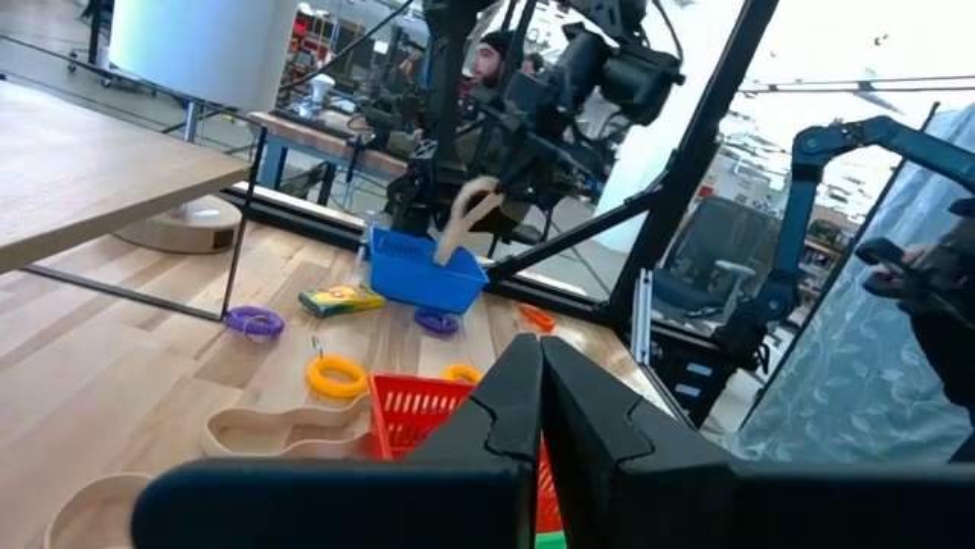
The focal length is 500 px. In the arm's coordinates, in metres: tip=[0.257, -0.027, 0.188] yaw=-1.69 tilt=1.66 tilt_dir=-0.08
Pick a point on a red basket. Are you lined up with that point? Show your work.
Red basket: pixel (415, 401)
Spot straight below the gripper: below the picture
Error right in the picture ≈ -0.017 m
Error up in the picture ≈ 0.220 m
Picture right, in the arm's axes = (cos(yaw), sin(yaw)) = (cos(-1.69), sin(-1.69)) = (-0.119, -0.993)
Picture up, in the arm's axes = (-sin(yaw), cos(yaw)) = (0.993, -0.119)
Move = error right * picture right + error up * picture up = -0.017 * (-0.119, -0.993) + 0.220 * (0.993, -0.119) = (0.220, -0.009) m
New position = tip + move = (0.257, -0.027) + (0.220, -0.009) = (0.477, -0.036) m
Length of the move = sqrt(0.220^2 + (-0.009)^2) = 0.220 m
Lined up (within 0.02 m)? 0.220 >= 0.02, so no
